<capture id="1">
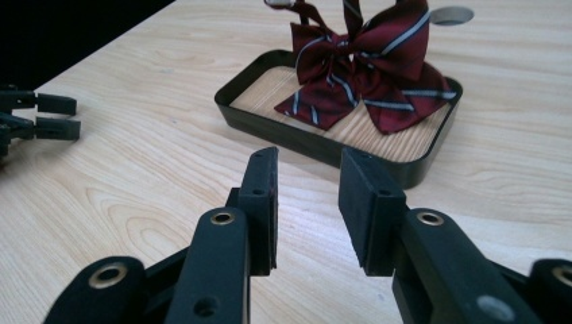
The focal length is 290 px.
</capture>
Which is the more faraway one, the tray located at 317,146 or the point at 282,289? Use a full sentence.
Of the two, the tray located at 317,146 and the point at 282,289, the farther is the tray located at 317,146.
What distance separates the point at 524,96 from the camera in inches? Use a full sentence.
The depth of the point at 524,96 is 9.2 inches.
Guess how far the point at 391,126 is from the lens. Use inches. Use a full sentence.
Relative to the camera, the point at 391,126 sits at a depth of 8.9 inches.
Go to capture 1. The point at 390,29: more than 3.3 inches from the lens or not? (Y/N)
Y
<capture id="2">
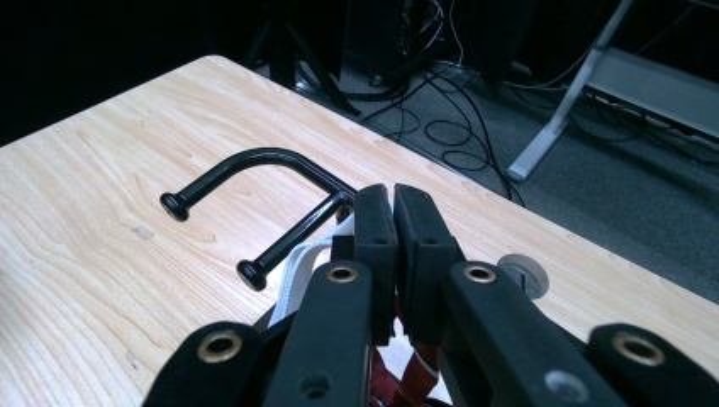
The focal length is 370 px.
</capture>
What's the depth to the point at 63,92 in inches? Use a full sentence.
The distance from the camera to the point at 63,92 is 40.7 inches.
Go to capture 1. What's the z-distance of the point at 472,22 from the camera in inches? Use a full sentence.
The depth of the point at 472,22 is 12.6 inches.
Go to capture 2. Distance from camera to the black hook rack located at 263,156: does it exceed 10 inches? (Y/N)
N
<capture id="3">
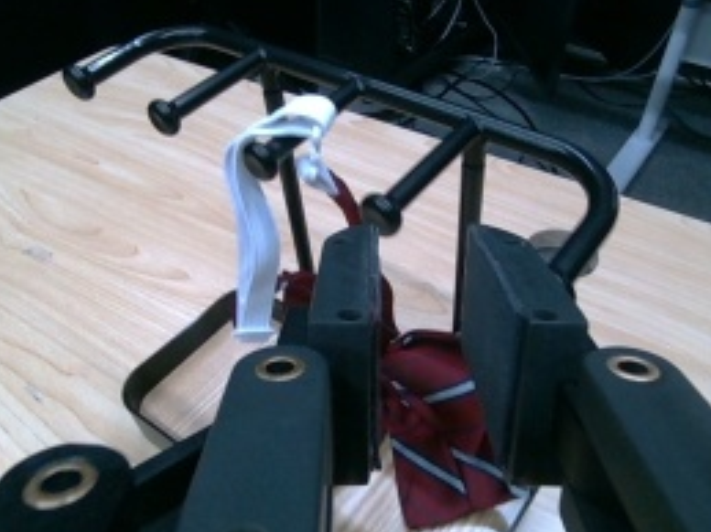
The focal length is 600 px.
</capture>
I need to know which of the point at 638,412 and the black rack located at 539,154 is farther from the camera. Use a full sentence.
Of the two, the point at 638,412 and the black rack located at 539,154, the farther is the black rack located at 539,154.
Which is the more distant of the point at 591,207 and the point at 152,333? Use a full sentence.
Seen from the camera, of the point at 591,207 and the point at 152,333 the further one is the point at 152,333.
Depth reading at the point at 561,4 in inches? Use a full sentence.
The camera is separated from the point at 561,4 by 57.0 inches.
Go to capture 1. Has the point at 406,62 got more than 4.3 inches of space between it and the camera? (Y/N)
Y
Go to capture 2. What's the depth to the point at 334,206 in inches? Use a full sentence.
The distance from the camera to the point at 334,206 comes out to 5.6 inches.
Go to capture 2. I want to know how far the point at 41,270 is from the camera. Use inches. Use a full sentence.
The camera depth at the point at 41,270 is 13.0 inches.
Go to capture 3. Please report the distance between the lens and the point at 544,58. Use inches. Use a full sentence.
In camera coordinates, the point at 544,58 has a depth of 62.5 inches.
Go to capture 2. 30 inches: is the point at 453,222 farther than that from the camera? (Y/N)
N
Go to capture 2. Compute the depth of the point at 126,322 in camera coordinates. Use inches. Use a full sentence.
The estimated depth of the point at 126,322 from the camera is 11.9 inches.
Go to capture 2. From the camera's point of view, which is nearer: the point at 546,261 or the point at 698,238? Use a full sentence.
When the point at 546,261 and the point at 698,238 are compared by distance to the camera, the closer is the point at 546,261.
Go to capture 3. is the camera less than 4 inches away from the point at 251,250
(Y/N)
N
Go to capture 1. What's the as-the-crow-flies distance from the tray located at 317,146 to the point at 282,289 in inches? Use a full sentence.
Going straight from the tray located at 317,146 to the point at 282,289 covers 4.0 inches.
